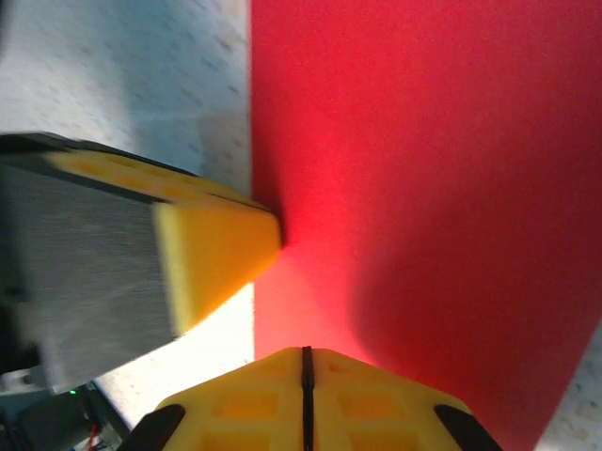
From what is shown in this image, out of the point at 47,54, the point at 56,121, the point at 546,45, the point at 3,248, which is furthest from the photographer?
the point at 56,121

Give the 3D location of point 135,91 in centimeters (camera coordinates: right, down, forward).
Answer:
(-7.0, -5.8, 15.3)

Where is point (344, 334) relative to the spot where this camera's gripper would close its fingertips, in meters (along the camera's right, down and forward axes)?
(0.011, -0.003, 0.019)

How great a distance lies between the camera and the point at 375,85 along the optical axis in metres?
0.081

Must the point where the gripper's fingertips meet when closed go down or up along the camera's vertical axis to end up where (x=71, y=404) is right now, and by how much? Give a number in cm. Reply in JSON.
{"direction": "down", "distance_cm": 15.5}

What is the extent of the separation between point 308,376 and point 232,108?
0.271ft

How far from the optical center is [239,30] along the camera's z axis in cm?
10.4

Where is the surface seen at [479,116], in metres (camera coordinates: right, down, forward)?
(0.033, -0.021, 0.069)

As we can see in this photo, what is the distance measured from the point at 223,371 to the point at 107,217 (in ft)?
0.387

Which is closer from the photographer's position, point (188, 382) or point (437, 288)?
point (437, 288)

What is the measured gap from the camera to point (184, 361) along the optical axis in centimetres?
20.6

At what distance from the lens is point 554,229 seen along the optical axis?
66 mm

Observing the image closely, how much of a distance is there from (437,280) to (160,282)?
66 mm

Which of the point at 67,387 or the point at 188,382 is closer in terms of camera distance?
the point at 67,387

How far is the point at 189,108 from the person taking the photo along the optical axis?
131mm

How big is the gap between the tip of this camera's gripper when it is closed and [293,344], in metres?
0.039

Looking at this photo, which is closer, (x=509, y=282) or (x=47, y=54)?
(x=509, y=282)

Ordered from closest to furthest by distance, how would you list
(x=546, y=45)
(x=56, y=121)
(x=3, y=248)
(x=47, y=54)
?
(x=546, y=45)
(x=3, y=248)
(x=47, y=54)
(x=56, y=121)

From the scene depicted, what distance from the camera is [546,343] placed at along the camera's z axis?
7.3 centimetres

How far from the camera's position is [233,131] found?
0.387 ft

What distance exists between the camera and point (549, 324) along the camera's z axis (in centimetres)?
7.1

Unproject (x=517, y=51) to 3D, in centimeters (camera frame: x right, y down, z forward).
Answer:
(3.7, -3.0, 6.2)

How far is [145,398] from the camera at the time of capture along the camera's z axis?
0.289m

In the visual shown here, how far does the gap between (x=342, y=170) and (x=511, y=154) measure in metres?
0.039

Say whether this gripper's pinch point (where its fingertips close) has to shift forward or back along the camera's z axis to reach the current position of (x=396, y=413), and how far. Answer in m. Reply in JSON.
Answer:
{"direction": "back", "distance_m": 0.029}

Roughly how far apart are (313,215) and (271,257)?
19 mm

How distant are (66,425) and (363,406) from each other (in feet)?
1.439
